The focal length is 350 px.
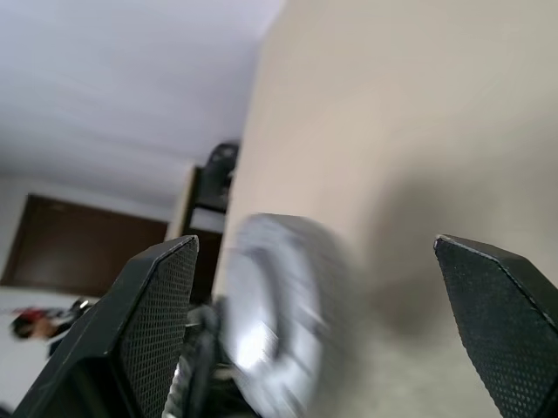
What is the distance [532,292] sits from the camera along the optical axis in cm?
6.5

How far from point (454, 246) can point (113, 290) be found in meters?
0.083

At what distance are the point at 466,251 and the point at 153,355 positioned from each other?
0.075m

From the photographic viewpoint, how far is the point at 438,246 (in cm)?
9.9

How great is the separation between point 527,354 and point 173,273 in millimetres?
75

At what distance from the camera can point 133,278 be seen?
2.75 inches

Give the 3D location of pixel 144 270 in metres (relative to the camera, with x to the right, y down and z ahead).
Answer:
(-0.027, 0.013, 0.071)

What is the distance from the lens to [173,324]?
80 millimetres

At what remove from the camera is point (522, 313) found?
0.214 ft

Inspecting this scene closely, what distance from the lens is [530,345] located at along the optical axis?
64 millimetres

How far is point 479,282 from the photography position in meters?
0.079

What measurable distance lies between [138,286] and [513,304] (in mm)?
74

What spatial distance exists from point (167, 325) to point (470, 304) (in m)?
0.072

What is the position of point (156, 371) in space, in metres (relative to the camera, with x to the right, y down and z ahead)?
(-0.024, 0.033, 0.070)

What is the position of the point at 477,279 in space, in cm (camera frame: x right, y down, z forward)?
(4.7, 1.6, 8.0)

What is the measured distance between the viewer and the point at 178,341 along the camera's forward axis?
0.085 meters

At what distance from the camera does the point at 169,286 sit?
0.262 feet
